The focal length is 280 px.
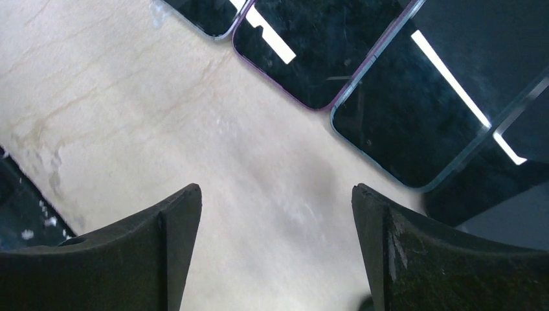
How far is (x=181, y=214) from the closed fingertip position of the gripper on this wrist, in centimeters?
5.1

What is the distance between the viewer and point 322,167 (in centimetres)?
17.6

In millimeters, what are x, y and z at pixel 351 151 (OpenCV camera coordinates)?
(43, -5, 170)

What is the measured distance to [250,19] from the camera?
0.518ft

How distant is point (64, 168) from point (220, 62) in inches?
6.12

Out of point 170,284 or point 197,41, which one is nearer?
point 170,284

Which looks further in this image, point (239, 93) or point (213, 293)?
point (213, 293)

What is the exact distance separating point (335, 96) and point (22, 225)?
0.278 m

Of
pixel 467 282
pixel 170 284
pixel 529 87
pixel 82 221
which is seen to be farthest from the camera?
pixel 82 221

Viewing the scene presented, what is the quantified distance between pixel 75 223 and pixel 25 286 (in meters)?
0.220

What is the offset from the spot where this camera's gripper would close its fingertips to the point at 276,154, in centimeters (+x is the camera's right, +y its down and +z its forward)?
(0.0, -1.9, 3.1)

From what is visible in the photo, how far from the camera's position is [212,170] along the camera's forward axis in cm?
19.3

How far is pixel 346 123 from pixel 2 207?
29.0 centimetres

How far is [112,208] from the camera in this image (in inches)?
8.59

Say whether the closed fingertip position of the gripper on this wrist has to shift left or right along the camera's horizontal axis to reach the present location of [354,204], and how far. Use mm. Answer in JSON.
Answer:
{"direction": "right", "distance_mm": 41}

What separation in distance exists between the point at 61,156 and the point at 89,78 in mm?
69

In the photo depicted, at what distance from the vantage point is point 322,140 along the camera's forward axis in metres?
0.172

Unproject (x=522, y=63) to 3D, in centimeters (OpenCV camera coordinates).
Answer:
(12.0, -4.7, 13.7)

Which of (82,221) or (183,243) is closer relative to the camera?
(183,243)

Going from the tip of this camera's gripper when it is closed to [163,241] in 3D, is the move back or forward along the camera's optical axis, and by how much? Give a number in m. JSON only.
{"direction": "back", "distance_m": 0.050}

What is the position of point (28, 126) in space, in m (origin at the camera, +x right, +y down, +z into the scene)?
(-0.198, -0.026, 0.218)

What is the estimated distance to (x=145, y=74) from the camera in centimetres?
18.8

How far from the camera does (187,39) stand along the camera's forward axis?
0.579ft

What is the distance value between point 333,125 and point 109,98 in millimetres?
157

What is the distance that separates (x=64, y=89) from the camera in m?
0.204

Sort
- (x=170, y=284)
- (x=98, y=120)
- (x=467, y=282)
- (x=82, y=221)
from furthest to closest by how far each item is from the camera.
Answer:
(x=82, y=221) → (x=98, y=120) → (x=170, y=284) → (x=467, y=282)

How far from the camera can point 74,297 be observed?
5.9 centimetres
